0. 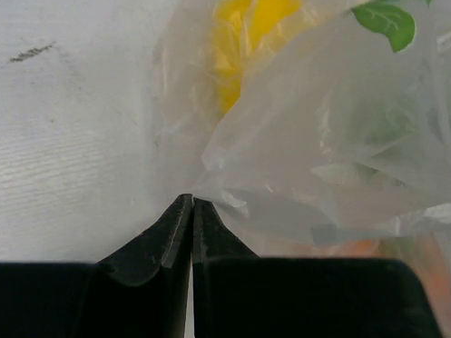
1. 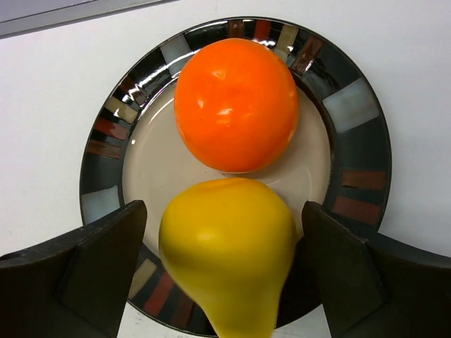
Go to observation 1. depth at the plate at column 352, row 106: 16.8 cm
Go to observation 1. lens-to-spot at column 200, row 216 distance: 12.9 cm
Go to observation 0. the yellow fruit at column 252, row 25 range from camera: 22.4 cm
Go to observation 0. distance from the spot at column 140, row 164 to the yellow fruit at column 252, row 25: 11.4 cm
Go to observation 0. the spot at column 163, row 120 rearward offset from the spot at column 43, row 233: 3.9 cm
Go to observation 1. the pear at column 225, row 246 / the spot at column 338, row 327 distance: 5.2 cm
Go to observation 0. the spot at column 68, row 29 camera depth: 22.3 cm
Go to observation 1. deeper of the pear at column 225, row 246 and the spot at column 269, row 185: the spot at column 269, row 185
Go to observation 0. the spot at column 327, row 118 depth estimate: 22.6 cm
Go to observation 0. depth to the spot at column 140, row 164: 23.0 cm
